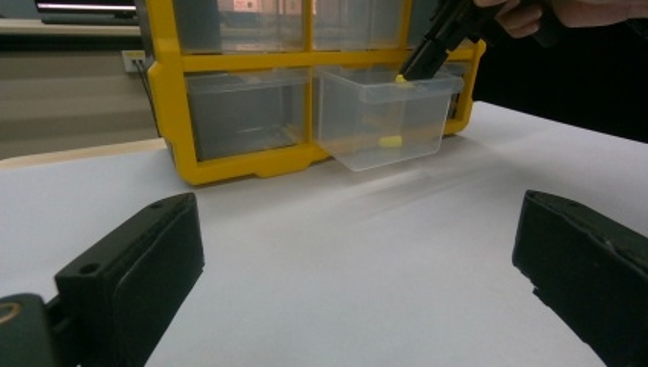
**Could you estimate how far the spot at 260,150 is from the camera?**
It's roughly 0.341 metres from the lens.

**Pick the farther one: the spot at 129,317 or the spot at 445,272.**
The spot at 445,272 is deeper.

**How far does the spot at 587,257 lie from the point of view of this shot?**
0.069 metres from the camera.

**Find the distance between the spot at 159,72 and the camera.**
Roughly 0.251 metres from the viewpoint.

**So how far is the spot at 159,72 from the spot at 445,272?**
Approximately 0.256 metres.

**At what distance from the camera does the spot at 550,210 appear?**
The depth is 0.079 metres.

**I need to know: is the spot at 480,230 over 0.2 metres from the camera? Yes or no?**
yes

